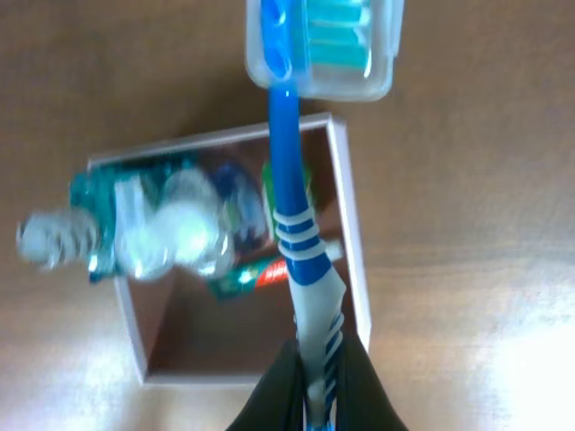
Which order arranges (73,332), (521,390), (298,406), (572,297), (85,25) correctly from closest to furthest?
(298,406) → (572,297) → (521,390) → (85,25) → (73,332)

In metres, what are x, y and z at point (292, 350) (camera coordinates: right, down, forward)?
(0.001, 0.029, 0.084)

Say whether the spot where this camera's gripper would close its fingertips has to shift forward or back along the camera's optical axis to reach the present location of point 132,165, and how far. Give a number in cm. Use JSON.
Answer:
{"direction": "forward", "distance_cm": 21.6}

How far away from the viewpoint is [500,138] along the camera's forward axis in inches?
12.29

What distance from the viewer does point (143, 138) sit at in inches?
15.53

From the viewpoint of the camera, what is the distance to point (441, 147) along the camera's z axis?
0.33 metres

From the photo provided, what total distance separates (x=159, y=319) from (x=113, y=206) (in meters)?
0.15

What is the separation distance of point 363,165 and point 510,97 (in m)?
0.13

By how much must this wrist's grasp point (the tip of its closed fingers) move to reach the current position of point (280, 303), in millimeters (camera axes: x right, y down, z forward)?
(-11, 52, 290)

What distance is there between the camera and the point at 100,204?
25.8 centimetres

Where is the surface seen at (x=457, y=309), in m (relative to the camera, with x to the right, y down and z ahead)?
(0.155, 0.086, 0.346)

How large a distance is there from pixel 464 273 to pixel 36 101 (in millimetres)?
461

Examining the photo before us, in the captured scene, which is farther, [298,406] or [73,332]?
[73,332]

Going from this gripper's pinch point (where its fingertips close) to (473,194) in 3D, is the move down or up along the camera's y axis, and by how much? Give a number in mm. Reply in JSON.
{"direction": "up", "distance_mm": 53}

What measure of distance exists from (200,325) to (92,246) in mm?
188

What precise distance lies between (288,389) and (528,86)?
0.33m

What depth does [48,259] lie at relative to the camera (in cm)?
22.9

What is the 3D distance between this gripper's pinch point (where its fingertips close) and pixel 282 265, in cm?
26.8

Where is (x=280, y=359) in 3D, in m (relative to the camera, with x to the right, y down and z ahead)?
(-0.001, 0.029, 0.079)

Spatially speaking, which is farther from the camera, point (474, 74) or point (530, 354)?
point (530, 354)

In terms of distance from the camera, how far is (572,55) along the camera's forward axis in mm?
289

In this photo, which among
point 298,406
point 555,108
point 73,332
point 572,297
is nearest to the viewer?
point 298,406

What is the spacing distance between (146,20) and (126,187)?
0.764 ft

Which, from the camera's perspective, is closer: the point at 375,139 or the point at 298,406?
the point at 298,406

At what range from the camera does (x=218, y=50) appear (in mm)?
359

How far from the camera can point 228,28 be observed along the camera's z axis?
35.3 centimetres

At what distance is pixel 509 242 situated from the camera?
12.78 inches
